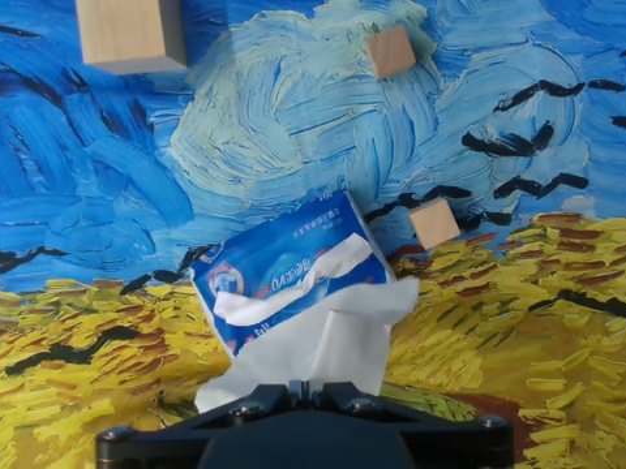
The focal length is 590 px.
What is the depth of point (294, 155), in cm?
47.5
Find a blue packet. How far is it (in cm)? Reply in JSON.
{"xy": [257, 265], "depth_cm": 44.1}
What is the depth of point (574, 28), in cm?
45.6
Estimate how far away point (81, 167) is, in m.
0.481
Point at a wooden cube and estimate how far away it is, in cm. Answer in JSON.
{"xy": [432, 216], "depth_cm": 44.9}
